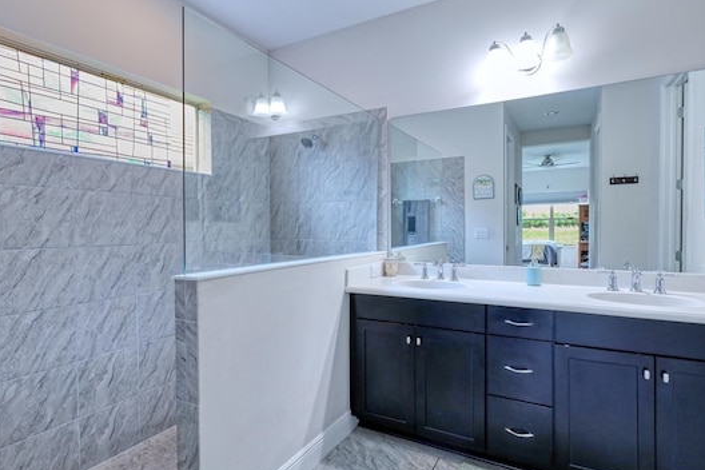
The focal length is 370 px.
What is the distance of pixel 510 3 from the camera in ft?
7.28

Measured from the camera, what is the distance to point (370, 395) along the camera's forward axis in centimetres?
217

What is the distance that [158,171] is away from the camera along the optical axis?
2369 millimetres

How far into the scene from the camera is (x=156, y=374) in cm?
233

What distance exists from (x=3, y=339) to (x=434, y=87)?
2.65m

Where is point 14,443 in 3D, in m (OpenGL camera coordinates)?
(-1.48, -0.92, -1.74)

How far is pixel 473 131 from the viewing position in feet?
7.85

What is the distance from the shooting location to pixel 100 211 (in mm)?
2082

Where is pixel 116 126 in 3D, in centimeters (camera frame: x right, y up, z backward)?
(-134, 62, -225)

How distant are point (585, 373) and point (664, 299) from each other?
583 mm

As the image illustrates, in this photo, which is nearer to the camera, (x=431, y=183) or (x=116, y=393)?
(x=116, y=393)

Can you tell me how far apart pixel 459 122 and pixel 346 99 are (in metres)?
0.90

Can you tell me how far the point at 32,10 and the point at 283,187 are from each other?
1.50 meters

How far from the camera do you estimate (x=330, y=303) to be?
2106mm

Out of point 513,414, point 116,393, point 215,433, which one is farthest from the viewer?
point 116,393

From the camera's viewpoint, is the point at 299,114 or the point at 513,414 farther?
the point at 299,114

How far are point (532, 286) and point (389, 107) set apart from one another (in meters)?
1.56

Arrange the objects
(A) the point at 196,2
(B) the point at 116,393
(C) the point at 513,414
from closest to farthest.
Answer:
1. (C) the point at 513,414
2. (B) the point at 116,393
3. (A) the point at 196,2

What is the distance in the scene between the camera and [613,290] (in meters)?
1.88

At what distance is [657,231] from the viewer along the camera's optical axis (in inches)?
74.4

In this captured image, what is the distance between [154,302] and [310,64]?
2077mm

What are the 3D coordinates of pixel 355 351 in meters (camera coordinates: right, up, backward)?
(0.03, -0.70, -2.22)
